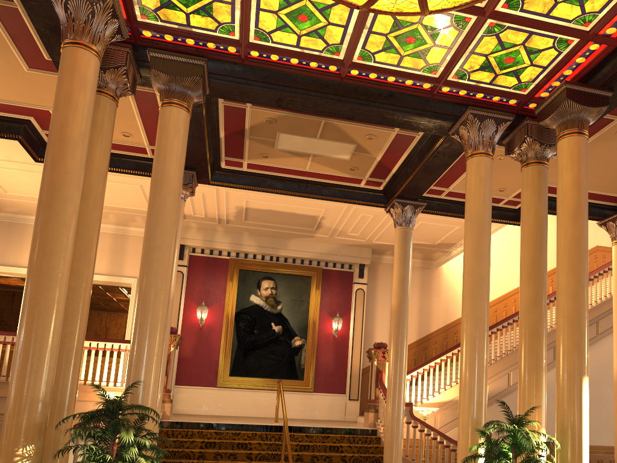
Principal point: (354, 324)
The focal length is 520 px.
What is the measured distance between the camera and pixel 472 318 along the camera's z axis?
6625mm

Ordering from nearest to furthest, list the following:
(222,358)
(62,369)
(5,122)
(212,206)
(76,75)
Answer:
(76,75) < (62,369) < (5,122) < (212,206) < (222,358)

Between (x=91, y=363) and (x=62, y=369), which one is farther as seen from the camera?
(x=91, y=363)

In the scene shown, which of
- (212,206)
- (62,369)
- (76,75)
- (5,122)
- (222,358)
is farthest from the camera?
(222,358)

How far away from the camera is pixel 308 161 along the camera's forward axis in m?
9.28

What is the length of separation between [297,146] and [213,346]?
6.67 m

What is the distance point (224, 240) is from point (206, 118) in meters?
6.31

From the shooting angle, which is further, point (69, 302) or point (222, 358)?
point (222, 358)

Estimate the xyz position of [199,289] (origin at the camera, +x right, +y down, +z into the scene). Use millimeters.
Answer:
(-3979, -946, 13847)

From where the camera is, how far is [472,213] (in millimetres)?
6854

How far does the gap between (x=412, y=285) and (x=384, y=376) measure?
5.28m

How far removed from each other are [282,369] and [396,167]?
22.0 feet

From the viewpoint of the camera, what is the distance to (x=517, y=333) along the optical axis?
1479 centimetres

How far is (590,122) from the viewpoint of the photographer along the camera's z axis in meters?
6.43

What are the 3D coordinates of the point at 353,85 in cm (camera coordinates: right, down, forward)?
(1, -313, 686)

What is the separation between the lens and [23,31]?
626cm

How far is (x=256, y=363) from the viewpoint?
13.9 meters

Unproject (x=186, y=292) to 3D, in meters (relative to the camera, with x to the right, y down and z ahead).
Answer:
(-4.30, -0.86, 13.76)

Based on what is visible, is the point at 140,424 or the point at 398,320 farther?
the point at 398,320

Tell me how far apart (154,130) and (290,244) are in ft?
19.6

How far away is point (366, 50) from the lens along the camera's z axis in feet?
20.5

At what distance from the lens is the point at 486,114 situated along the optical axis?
6.86 metres

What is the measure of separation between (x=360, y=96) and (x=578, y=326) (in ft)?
13.2
